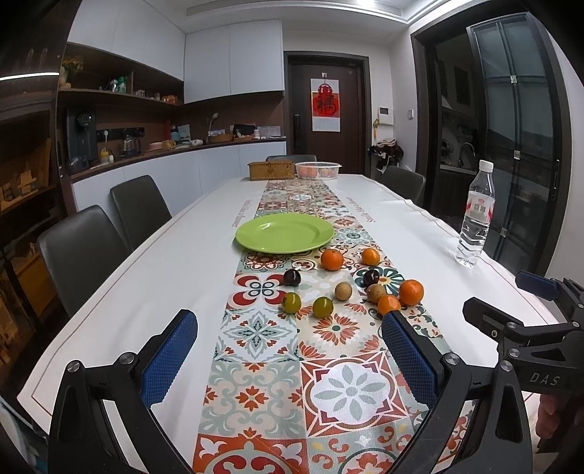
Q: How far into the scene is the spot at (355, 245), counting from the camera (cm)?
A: Around 46.9 centimetres.
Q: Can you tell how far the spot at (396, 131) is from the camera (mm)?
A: Around 2089 millimetres.
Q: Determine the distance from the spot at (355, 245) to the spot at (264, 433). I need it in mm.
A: Around 398 millimetres.
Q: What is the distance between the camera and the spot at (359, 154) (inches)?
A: Around 96.6 inches.
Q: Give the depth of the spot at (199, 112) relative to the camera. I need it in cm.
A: Around 200.7 centimetres.
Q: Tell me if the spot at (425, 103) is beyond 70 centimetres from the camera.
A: Yes.
